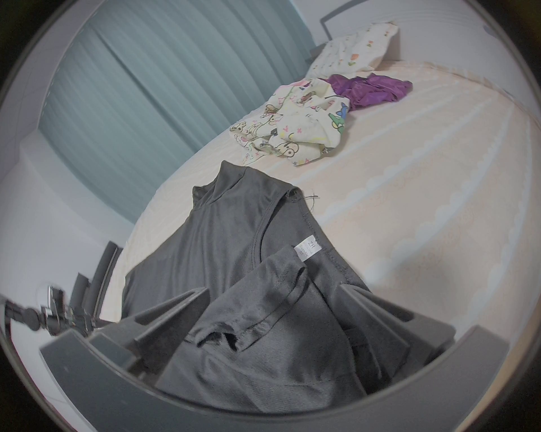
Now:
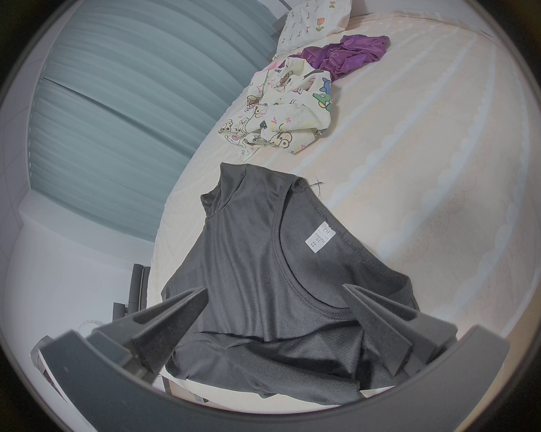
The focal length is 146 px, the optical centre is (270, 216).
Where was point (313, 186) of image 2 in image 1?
[307, 198]
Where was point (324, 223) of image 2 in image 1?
[311, 236]
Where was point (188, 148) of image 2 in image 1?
[196, 142]
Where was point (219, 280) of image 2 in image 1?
[187, 275]
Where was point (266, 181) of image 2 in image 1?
[262, 185]
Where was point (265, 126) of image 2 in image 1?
[275, 134]
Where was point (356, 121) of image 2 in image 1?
[363, 148]
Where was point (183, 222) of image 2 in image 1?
[169, 210]
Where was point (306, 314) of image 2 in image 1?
[271, 330]
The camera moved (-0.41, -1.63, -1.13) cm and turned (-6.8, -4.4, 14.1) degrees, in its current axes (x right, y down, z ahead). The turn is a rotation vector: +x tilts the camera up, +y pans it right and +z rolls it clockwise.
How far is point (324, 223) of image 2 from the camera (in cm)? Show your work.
Same point in image 1: (311, 236)
Lens distortion: small
With the camera's turn undone = (311, 236) rotated by (6.8, 4.4, -14.1) degrees = (325, 207)
Parallax in y = 207 - 223 = -16 px
Pixels from centre = 207 - 216 = -9 px
Depth = (focal length * move down - pixels from centre * move ahead) / parallax = (146 * (-1.63) - (-9) * (-1.13)) / (-16) = (-237.98 - 10.17) / (-16) = -248.15 / (-16) = 15.5 cm
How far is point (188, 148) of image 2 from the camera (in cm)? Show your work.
Same point in image 1: (196, 142)
Lens distortion: too large to triangulate
Estimated depth ~ 131.5 cm
